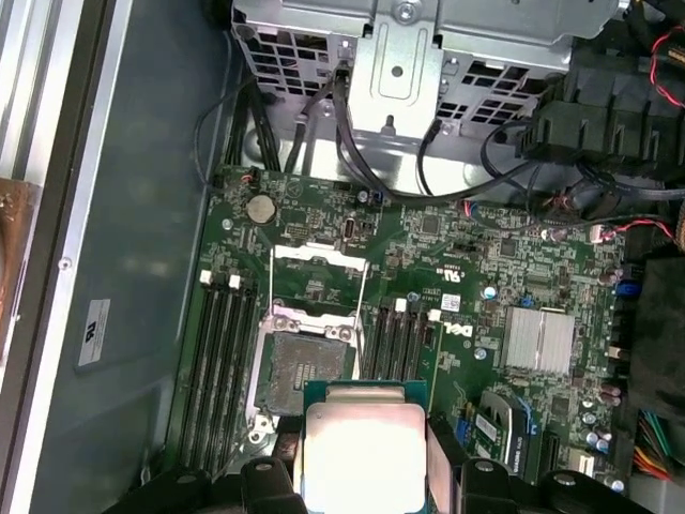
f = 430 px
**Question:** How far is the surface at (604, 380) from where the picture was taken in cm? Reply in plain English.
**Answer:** The depth is 29.9cm.

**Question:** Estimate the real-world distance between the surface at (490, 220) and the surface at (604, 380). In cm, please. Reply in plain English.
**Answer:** Around 13.9cm.

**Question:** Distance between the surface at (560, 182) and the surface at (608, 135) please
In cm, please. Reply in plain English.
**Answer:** Straight line: 7.4cm.

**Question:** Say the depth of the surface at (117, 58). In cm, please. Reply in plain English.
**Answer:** Looks like 16.3cm.

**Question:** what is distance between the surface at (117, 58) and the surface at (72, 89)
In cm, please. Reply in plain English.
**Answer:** I get 2.1cm.

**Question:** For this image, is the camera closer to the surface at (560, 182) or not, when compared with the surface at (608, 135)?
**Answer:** no

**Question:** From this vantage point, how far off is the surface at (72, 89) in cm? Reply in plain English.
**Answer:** Maybe 16.2cm.

